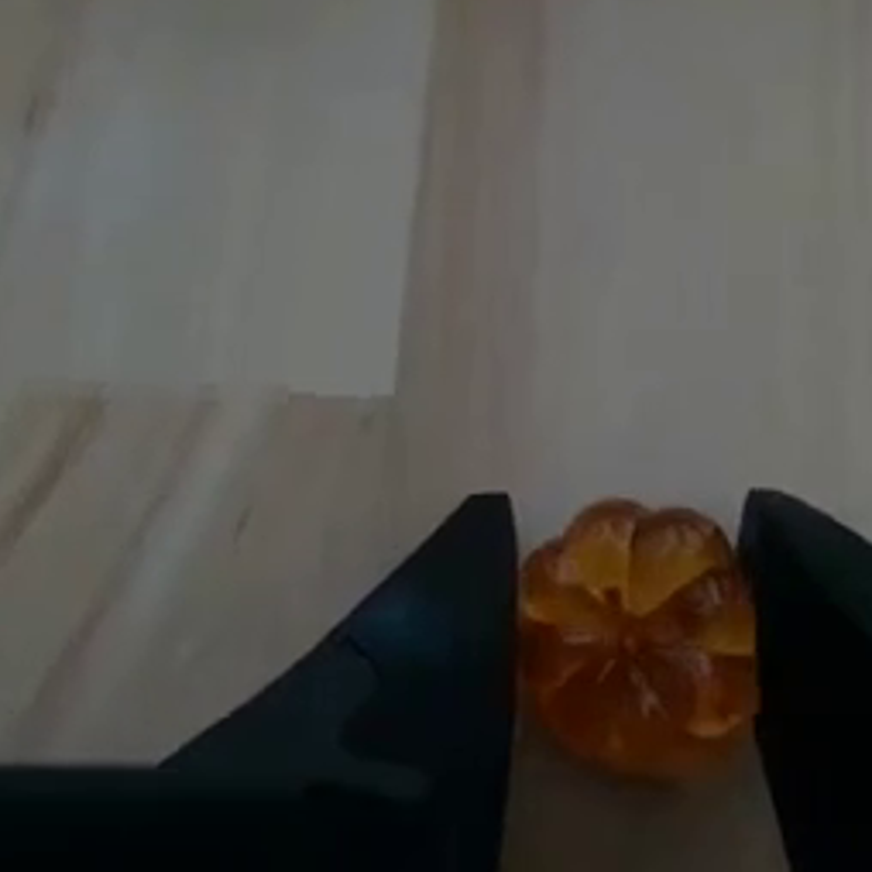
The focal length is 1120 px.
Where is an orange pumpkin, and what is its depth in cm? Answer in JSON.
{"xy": [633, 640], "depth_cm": 8.8}
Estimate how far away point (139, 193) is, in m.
0.12
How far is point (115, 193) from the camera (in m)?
0.12
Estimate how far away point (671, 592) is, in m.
0.09
